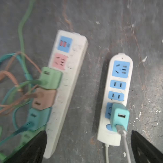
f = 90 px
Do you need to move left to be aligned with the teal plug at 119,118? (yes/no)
No
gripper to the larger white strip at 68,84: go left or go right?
Left
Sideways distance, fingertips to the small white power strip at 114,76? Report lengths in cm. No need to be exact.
6 cm to the right
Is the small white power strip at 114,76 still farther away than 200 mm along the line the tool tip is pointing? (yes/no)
No
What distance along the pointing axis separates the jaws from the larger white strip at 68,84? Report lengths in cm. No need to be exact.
About 14 cm
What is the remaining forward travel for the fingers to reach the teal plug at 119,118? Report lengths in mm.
About 52 mm
